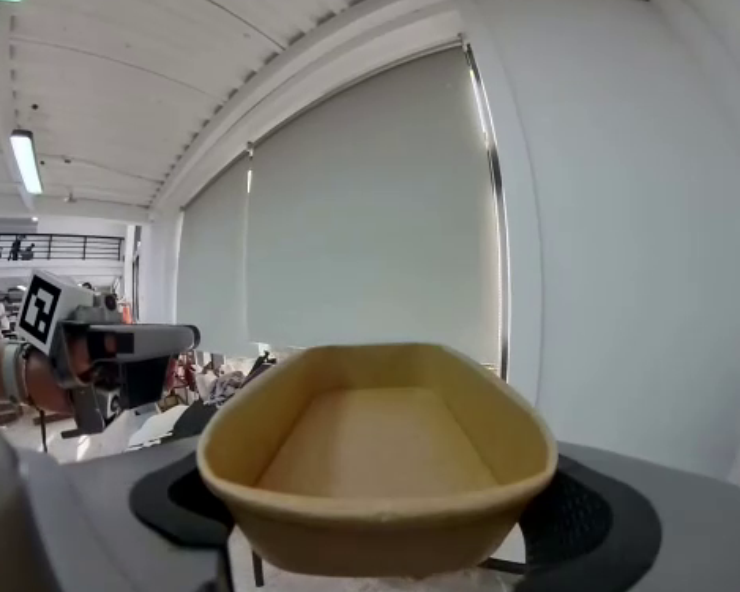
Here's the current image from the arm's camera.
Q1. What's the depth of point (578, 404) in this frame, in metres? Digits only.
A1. 0.541

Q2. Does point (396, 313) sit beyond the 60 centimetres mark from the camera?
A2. Yes

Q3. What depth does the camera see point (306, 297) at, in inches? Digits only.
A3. 55.2

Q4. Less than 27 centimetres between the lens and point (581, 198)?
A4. No

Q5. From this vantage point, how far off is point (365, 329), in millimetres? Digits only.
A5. 1180

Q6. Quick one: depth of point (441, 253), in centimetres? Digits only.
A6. 100.0

